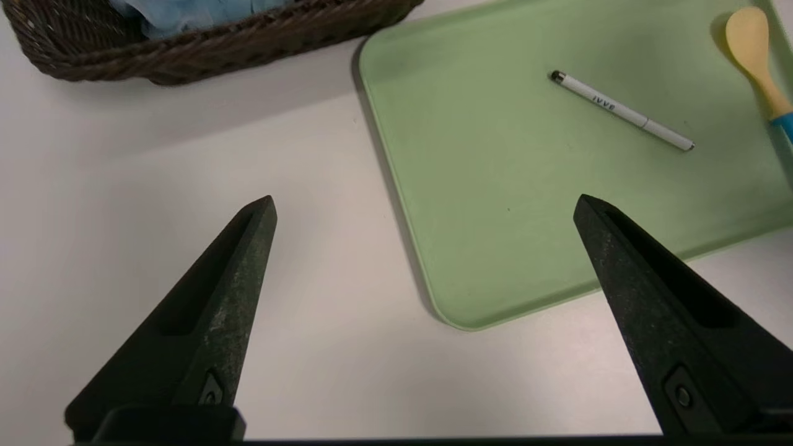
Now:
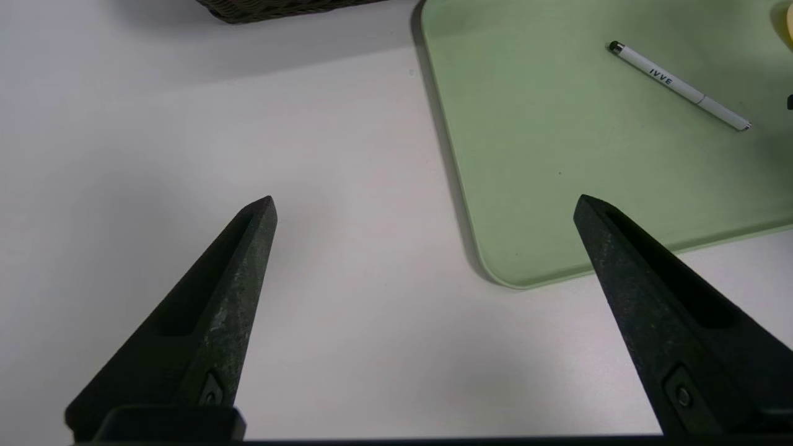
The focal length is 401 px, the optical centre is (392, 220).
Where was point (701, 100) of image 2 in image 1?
[645, 124]
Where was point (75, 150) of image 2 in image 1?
[31, 225]
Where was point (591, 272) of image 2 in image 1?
[542, 308]
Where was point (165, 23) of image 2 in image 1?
[108, 89]
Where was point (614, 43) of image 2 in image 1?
[556, 73]
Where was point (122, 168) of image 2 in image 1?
[79, 239]
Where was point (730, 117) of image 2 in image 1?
[675, 139]
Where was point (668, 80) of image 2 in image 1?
[611, 106]
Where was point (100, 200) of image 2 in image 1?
[59, 272]
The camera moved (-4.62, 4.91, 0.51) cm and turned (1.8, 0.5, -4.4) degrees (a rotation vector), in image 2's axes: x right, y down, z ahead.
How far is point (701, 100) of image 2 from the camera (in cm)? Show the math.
Match in image 1: (645, 124)
Lens distortion: small
Without the rotation = (645, 124) rotated by (-1.8, -0.5, 4.4) degrees = (645, 157)
Parallax in y = 157 - 100 = 57 px
Pixels from centre = 157 - 220 = -63 px
Depth = (focal length * move down - pixels from centre * move ahead) / parallax = (401 * 4.91 - (-63) * 0.51) / 57 = (1968.91 - (-32.13)) / 57 = 2001.04 / 57 = 35.1 cm
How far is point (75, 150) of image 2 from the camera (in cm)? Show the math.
Match in image 1: (31, 225)
Lens distortion: small
Without the rotation = (31, 225) rotated by (-1.8, -0.5, 4.4) degrees = (25, 210)
Parallax in y = 210 - 150 = 60 px
Pixels from centre = 210 - 220 = -10 px
Depth = (focal length * move down - pixels from centre * move ahead) / parallax = (401 * 4.91 - (-10) * 0.51) / 60 = (1968.91 - (-5.1)) / 60 = 1974.01 / 60 = 32.9 cm
